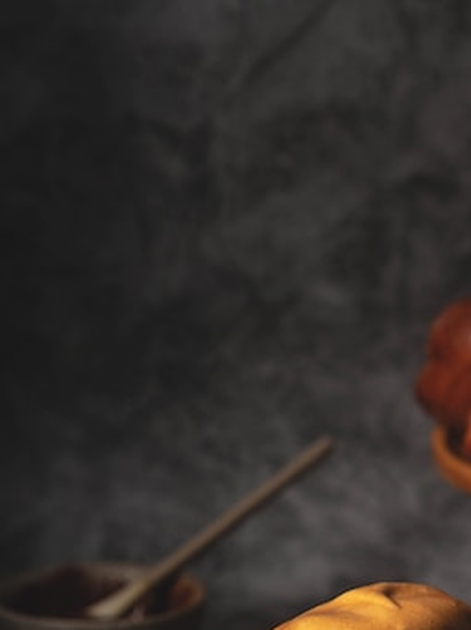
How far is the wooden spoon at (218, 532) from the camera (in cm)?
107.9
